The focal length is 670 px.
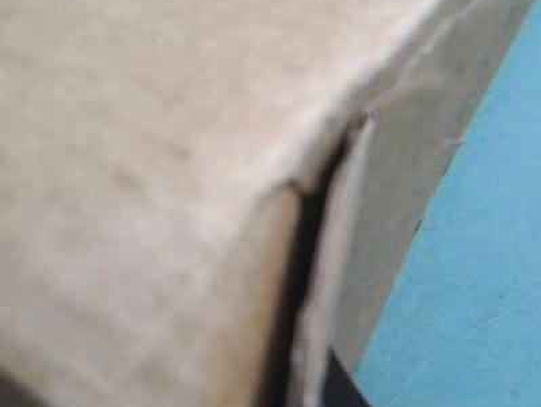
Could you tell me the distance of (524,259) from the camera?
0.27 m

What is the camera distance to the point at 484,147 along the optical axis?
296 mm

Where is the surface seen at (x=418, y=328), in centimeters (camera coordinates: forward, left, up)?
(24.8, -5.4, -4.6)

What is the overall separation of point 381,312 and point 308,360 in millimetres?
146

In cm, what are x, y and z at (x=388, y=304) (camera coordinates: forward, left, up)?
(25.2, -4.4, -3.8)

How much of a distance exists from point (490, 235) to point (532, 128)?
0.06 metres

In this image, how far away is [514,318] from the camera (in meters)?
0.25

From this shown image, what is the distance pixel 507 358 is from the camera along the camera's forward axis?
0.804 feet

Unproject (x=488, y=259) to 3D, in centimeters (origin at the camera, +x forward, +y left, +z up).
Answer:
(26.6, -8.6, -2.2)

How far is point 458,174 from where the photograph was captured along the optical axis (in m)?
0.29

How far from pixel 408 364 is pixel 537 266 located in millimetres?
70

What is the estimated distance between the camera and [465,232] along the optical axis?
0.27 meters

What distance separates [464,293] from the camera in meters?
0.26

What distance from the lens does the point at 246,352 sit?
0.319ft

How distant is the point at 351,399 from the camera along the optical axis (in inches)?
3.78

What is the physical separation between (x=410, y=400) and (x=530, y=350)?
5.1 cm

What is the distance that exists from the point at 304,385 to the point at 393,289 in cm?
16.2

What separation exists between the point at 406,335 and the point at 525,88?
0.14 meters
